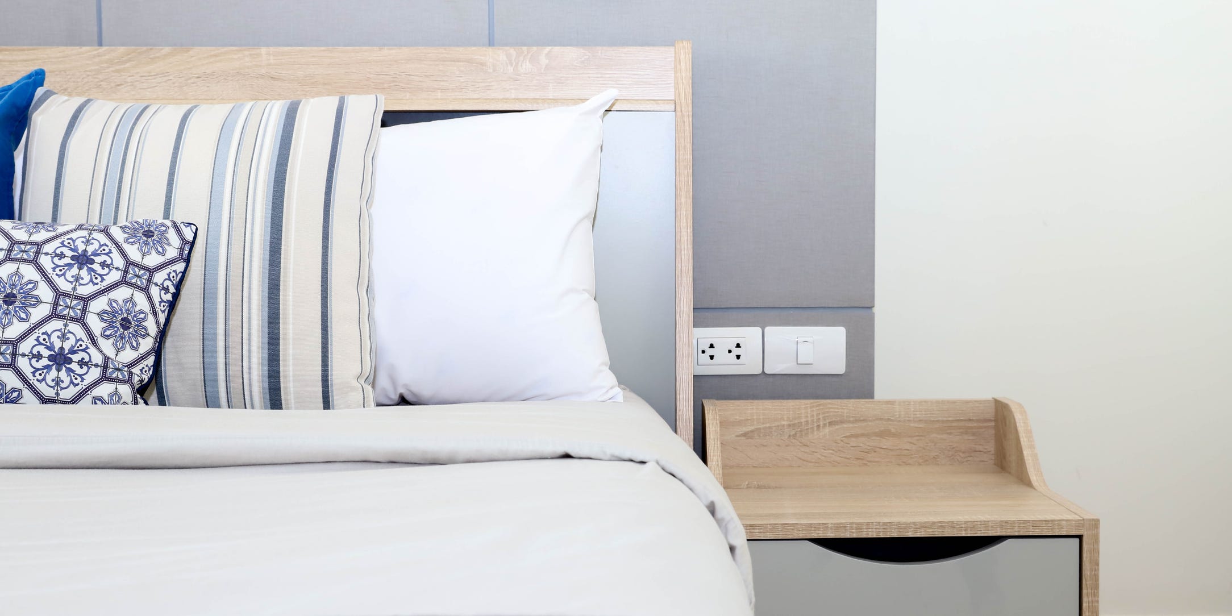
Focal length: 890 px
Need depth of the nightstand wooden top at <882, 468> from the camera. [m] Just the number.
1.36
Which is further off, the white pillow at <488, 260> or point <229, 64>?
point <229, 64>
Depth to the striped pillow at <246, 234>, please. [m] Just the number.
1.12
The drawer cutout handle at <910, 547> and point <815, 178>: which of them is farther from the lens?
point <815, 178>
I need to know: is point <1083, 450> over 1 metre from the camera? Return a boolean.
true
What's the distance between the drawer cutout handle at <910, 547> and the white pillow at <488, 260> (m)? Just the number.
0.73
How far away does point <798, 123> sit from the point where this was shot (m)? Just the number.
1.52
